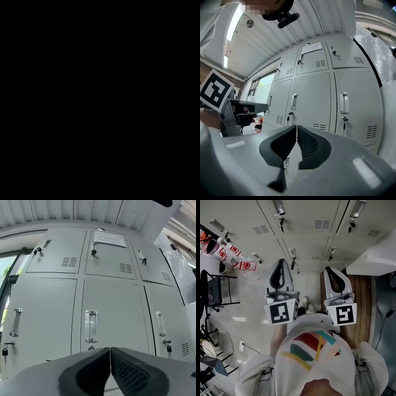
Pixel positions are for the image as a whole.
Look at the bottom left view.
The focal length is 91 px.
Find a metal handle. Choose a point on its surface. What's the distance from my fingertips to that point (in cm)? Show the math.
Where the fingertips would meet: at (116, 345), depth ≈ 11.0 cm
Metal handle: at (92, 326), depth ≈ 30.1 cm
Ahead = object depth - fingertip depth = 30.1 - 11.0 = 19.1 cm
Right of the fingertips ≈ -6.9 cm
Down from the fingertips ≈ 2.5 cm
Total distance = sqrt(ahead^2 + right^2 + down^2) = sqrt(19.1^2 + (-6.9)^2 + 2.5^2) = 20.5 cm
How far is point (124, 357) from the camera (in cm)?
8.1
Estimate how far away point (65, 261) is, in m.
0.389
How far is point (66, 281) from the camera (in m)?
0.352
